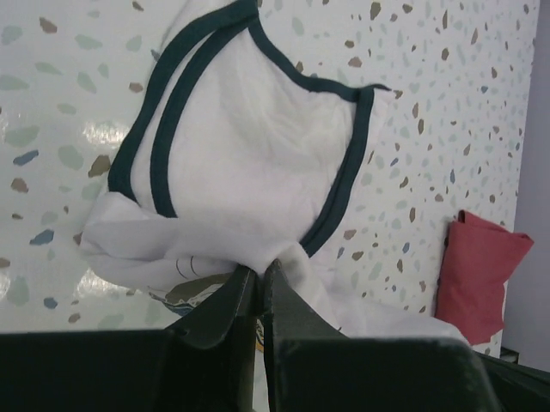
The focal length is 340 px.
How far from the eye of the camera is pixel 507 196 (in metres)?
0.586

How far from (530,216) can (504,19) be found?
1.149ft

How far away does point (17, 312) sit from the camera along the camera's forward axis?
0.778ft

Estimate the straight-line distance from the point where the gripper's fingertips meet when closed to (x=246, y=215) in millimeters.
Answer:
179

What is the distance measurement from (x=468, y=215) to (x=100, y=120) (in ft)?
1.650

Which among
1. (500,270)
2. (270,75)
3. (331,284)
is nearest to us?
(270,75)

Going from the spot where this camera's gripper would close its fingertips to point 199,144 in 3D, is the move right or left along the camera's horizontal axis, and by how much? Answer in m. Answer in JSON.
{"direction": "left", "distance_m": 0.063}

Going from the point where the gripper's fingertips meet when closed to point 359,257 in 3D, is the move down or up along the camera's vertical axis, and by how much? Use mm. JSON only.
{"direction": "down", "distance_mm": 35}

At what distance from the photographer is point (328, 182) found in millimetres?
373

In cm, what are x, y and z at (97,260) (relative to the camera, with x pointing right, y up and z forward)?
(-13.4, -3.8, 24.3)

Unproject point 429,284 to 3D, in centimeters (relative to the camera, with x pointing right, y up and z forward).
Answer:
(21.8, -11.1, 48.7)

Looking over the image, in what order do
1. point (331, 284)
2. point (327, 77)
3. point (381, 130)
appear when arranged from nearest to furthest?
point (327, 77)
point (331, 284)
point (381, 130)

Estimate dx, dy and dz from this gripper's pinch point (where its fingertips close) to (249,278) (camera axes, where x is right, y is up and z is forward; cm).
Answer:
(-0.2, 0.1, -3.4)

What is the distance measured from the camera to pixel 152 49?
10.55 inches

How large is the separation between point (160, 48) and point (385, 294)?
14.92 inches

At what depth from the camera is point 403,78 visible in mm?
423

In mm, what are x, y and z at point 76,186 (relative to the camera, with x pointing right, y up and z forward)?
(-153, 17, 249)

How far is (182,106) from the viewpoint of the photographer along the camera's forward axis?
0.924 feet

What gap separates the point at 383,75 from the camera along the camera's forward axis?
1.326ft

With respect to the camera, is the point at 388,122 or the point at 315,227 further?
the point at 388,122

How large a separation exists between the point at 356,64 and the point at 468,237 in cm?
30.0

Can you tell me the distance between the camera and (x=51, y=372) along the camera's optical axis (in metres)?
0.031

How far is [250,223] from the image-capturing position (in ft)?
1.075

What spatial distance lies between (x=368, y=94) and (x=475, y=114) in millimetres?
238

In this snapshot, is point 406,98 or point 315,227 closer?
point 315,227

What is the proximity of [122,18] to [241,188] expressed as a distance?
0.166 meters

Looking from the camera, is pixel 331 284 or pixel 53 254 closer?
pixel 53 254
